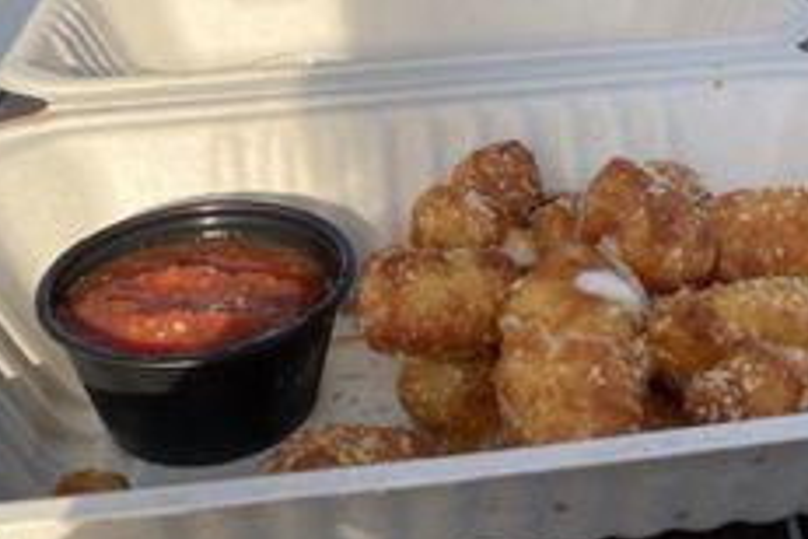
> I'm about to grab the black plastic sauce cup at (218, 376). How wide is it?
a. 22.8 centimetres b. 11.1 centimetres c. 5.4 centimetres d. 2.7 centimetres
c.
> Give me the depth of the container lid at (397, 12).
a. 50.8 centimetres b. 29.4 centimetres c. 17.1 centimetres
a.
> How much distance separates the camera from the white takeout container at (362, 155)?
a. 40.6 centimetres b. 25.5 centimetres
a.
